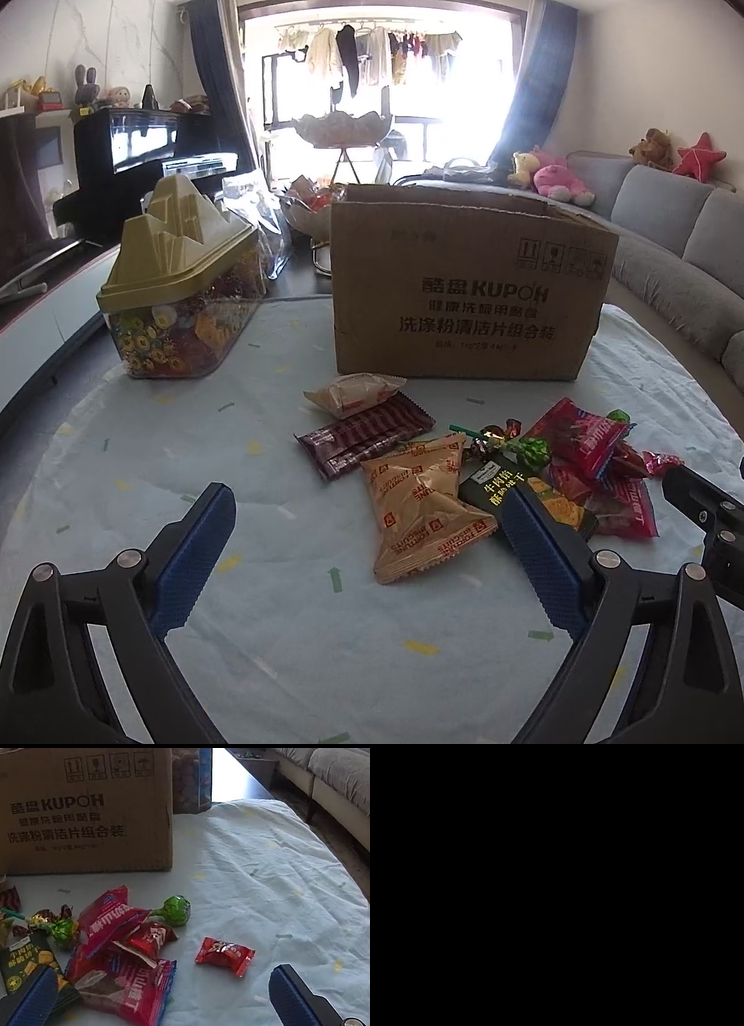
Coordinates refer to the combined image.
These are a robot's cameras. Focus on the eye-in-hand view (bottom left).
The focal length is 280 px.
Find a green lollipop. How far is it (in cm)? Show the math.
Position in the image: (176, 911)
Edge pixels: (163, 904), (188, 918)
Apparent span = √((188 - 163)² + (918 - 904)²) = 29 px
True span ≈ 2.4 cm
Distance = focal length · true span / apparent span = 280 · 2.4 / 29 = 23.2 cm
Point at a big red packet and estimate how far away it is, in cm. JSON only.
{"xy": [128, 986], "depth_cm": 17.7}
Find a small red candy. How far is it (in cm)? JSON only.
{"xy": [226, 954], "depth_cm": 19.4}
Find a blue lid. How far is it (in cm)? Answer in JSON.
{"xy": [192, 768], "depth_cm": 38.1}
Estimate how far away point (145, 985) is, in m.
0.178
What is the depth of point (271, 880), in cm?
28.3
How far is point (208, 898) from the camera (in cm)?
26.6
